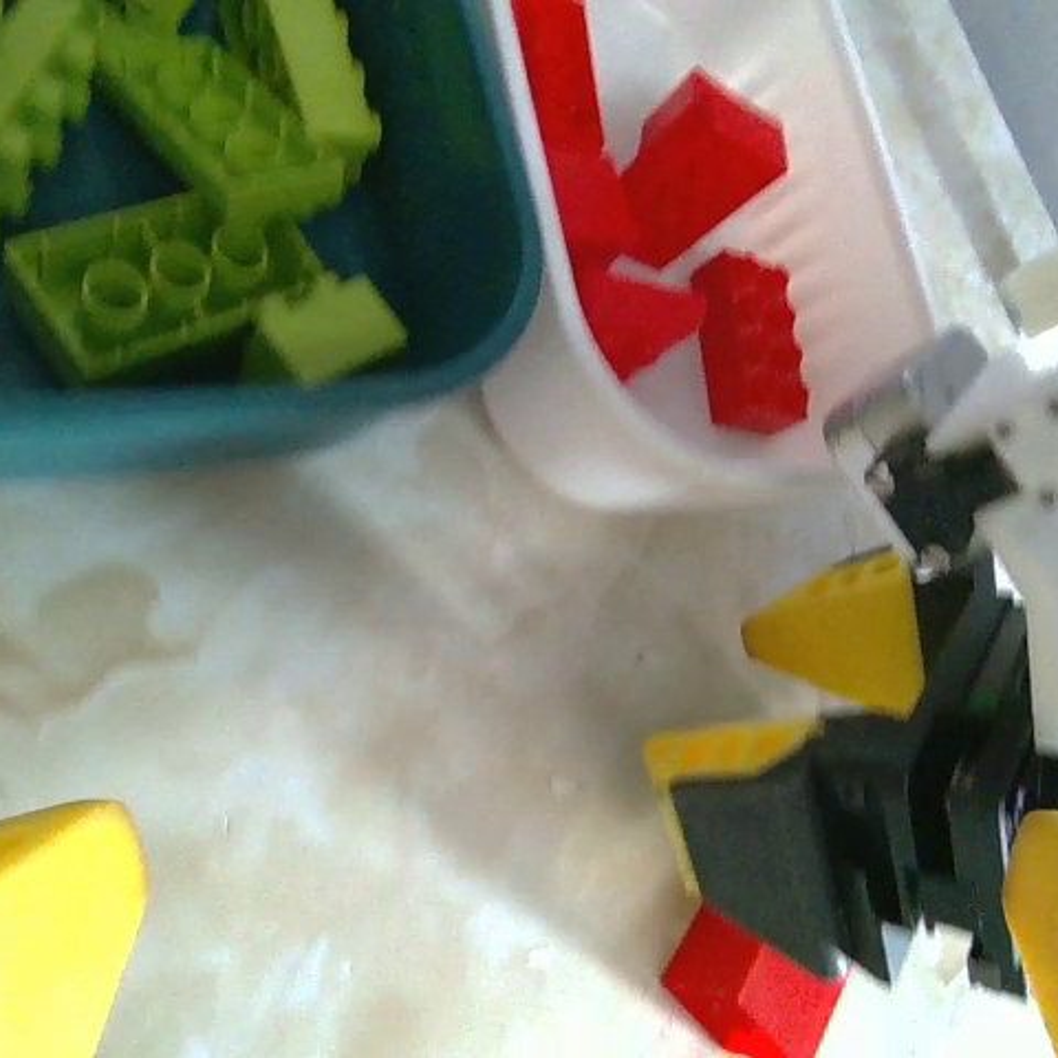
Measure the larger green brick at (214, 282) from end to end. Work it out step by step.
Physical size ~ 6.6 cm
Endpoints: (32, 328), (316, 257)
Size in pixels = sqrt((316 - 32)**2 + (328 - 257)**2) = 293 px
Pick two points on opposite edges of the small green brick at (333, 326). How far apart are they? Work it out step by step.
Physical size ~ 3.7 cm
Endpoints: (244, 360), (386, 306)
Size in pixels = sqrt((386 - 244)**2 + (360 - 306)**2) = 152 px
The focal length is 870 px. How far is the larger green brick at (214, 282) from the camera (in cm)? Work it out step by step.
Depth = focal length * physical size / size in pixels = 870 * 6.6 / 293 = 19.6 cm
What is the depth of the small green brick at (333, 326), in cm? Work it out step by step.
Depth = focal length * physical size / size in pixels = 870 * 3.7 / 152 = 21.2 cm
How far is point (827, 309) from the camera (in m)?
0.329
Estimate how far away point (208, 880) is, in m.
0.190
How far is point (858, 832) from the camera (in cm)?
18.1
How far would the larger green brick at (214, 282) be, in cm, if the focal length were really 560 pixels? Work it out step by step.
Depth = focal length * physical size / size in pixels = 560 * 6.6 / 293 = 12.6 cm
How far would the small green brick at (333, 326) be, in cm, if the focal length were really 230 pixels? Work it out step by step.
Depth = focal length * physical size / size in pixels = 230 * 3.7 / 152 = 5.6 cm
